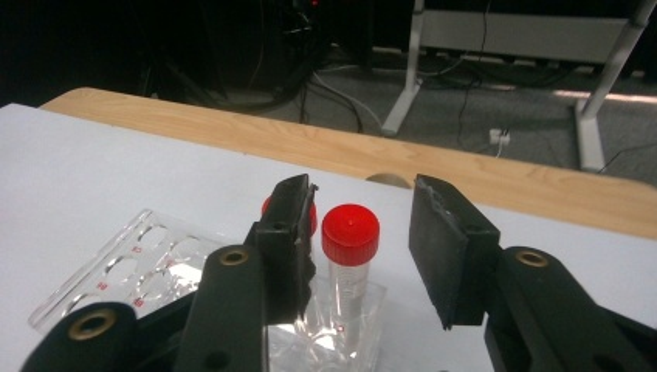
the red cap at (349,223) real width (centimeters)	1.9
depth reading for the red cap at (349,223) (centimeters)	12.0
